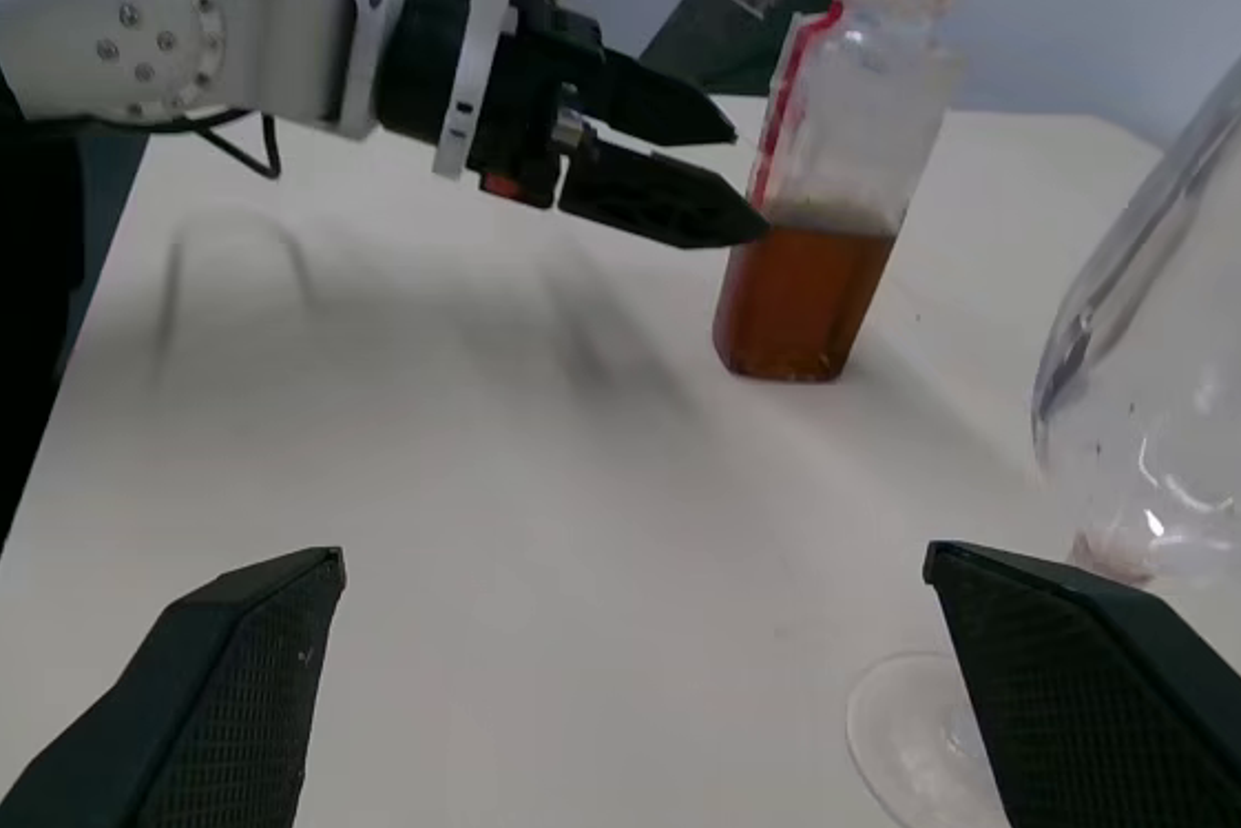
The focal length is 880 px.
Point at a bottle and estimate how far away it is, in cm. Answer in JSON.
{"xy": [863, 83], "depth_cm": 28.8}
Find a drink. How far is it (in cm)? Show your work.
Pixel: (799, 286)
Edge pixels: (721, 299), (864, 308)
Size in pixels = sqrt((864 - 721)**2 + (308 - 299)**2) = 143 px
Real size ~ 5.6 cm
Distance = focal length * real size / size in pixels = 880 * 5.6 / 143 = 34.5 cm
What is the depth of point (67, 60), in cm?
27.1
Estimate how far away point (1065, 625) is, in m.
0.08
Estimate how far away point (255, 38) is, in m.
0.28
